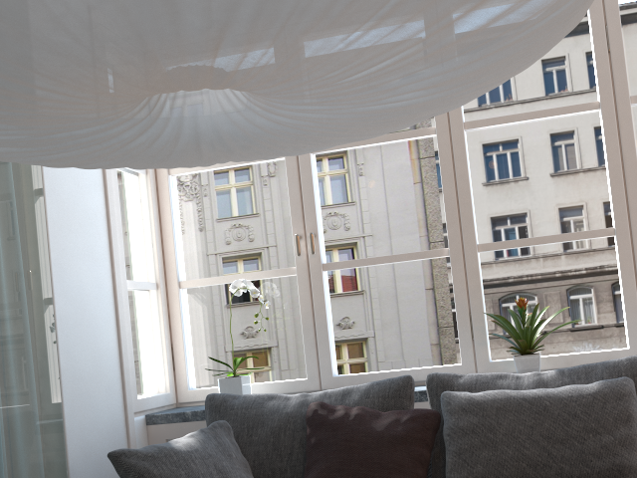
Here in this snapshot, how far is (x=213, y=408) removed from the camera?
3.35 meters

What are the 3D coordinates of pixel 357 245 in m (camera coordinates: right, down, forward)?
(2.77, 0.47, 61.75)

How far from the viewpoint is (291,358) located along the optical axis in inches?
2464

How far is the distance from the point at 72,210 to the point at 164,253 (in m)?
0.77

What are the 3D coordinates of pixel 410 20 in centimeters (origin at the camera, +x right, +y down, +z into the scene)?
(13, -30, 125)

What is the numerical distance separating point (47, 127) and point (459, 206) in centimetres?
250

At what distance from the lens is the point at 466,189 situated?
12.4ft

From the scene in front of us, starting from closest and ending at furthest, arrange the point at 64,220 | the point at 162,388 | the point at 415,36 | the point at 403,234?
the point at 415,36 → the point at 64,220 → the point at 162,388 → the point at 403,234

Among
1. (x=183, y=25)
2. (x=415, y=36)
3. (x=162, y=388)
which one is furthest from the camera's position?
(x=162, y=388)

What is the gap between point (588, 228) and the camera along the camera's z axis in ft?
184

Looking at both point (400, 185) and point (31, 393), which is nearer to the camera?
point (31, 393)

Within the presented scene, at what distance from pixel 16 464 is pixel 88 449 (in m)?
0.44

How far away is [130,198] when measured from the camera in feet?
123

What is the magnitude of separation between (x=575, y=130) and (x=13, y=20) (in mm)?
58607

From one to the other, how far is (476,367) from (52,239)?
1.79 metres

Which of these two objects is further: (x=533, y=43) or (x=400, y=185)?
(x=400, y=185)

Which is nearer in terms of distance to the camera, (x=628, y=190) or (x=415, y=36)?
(x=415, y=36)

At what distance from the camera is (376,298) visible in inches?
2399

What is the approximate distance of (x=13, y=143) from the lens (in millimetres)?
1600

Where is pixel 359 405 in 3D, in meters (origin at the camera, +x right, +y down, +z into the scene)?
(0.15, 0.61, 3.17)

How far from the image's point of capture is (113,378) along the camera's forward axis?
11.5 ft

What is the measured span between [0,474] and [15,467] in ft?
0.26

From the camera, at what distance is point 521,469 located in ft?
9.08
